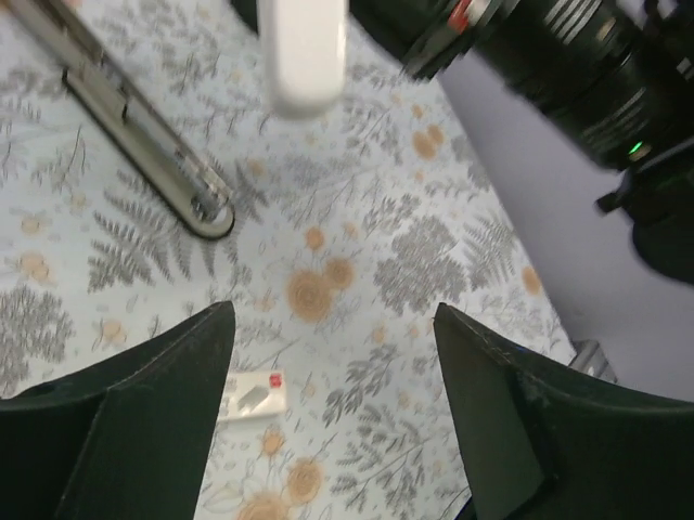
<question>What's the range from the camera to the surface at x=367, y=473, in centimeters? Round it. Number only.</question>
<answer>34</answer>
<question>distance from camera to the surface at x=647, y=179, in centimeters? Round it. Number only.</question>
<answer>21</answer>
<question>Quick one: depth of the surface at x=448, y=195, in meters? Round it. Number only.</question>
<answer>0.53</answer>
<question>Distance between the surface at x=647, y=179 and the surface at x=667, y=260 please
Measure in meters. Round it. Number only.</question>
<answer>0.04</answer>
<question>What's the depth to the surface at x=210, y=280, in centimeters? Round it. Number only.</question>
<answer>32</answer>
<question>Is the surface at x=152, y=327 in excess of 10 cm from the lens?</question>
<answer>yes</answer>
